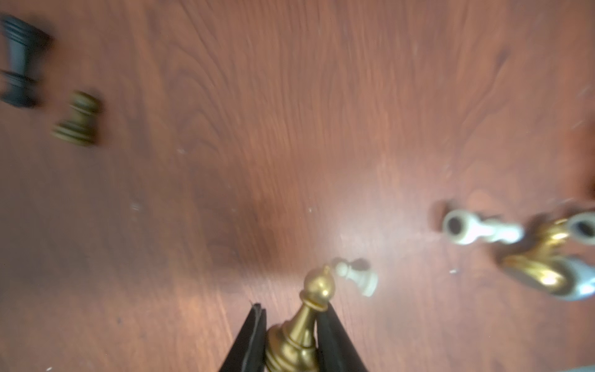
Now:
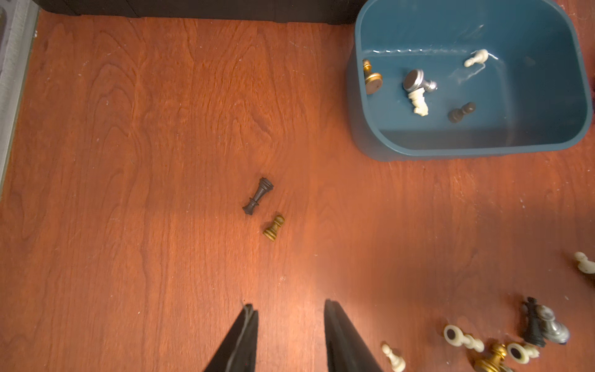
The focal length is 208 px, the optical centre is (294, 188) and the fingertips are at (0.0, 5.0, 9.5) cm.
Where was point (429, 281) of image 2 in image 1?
[410, 145]
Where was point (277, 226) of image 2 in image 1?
[85, 117]
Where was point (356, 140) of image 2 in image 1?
out of view
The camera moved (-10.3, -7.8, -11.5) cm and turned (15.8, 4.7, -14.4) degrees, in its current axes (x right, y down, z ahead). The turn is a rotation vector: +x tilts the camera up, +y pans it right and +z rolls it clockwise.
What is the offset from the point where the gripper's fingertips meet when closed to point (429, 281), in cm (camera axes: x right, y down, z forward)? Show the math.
Same point in image 1: (410, 145)
Lens distortion: small, but non-square pixels can throw off triangulation
Estimated depth ~ 25.4 cm
Right of the camera ~ 16.6 cm
Down from the camera ~ 10.7 cm
Offset = (right, down, depth) - fingertips = (16.6, 10.7, 25.4) - (0.0, 5.0, 9.5) = (16.6, 5.7, 15.9) cm
If I closed now, would that point be between the fingertips? no
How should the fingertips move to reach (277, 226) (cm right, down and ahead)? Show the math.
Same point in image 1: (85, 117)
Lens distortion: small
Without the rotation = (85, 117) rotated by (-15.8, -4.7, 14.4) degrees = (87, 123)
Disparity in x = 87 - 277 = -190 px
Pixels from centre = 87 - 294 = -207 px
Depth = (focal length * move right - pixels from centre * move ahead) / disparity = (208 * (-10.3) - (-207) * (-11.5)) / (-190) = (-2142.4 - 2380.5) / (-190) = -4522.9 / (-190) = 23.8 cm
Right of the camera ~ -1.9 cm
Down from the camera ~ 4.1 cm
Offset = (right, down, depth) - fingertips = (-1.9, 4.1, 23.8) - (0.0, 5.0, 9.5) = (-1.9, -0.9, 14.3) cm
If I closed now, would that point be between the fingertips? no
